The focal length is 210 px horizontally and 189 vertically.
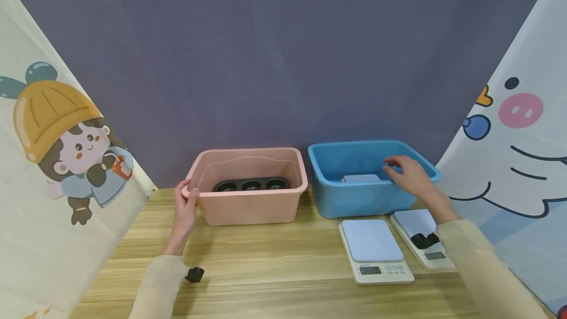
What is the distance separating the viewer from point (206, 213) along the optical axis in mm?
575

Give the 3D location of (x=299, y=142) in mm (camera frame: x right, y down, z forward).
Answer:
(57, -60, 659)

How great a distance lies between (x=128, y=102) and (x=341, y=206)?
0.66 metres

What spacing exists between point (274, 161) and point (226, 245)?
31.1cm

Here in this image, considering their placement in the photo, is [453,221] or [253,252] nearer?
[453,221]

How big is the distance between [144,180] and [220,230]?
0.34 meters

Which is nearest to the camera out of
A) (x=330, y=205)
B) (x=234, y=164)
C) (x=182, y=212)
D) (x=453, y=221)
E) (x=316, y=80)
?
(x=453, y=221)

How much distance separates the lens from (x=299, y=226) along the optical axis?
60.9 centimetres

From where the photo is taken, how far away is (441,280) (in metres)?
0.47

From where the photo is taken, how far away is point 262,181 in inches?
28.14

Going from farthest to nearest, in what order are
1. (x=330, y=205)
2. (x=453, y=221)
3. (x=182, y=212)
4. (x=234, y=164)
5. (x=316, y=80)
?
(x=234, y=164)
(x=330, y=205)
(x=316, y=80)
(x=182, y=212)
(x=453, y=221)

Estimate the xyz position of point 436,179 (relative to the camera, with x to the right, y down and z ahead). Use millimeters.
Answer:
(399, 58, 533)

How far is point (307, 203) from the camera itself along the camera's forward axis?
69.3 centimetres

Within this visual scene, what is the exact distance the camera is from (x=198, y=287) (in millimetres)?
476

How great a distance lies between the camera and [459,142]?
625 mm

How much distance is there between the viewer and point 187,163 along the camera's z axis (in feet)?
2.29

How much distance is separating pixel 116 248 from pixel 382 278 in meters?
0.68

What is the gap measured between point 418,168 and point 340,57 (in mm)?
343

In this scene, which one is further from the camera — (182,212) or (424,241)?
(182,212)

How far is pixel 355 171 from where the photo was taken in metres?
0.75

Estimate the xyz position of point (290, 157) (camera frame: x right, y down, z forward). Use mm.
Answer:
(31, -7, 683)

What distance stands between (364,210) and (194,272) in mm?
490

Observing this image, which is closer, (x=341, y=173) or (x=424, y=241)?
(x=424, y=241)
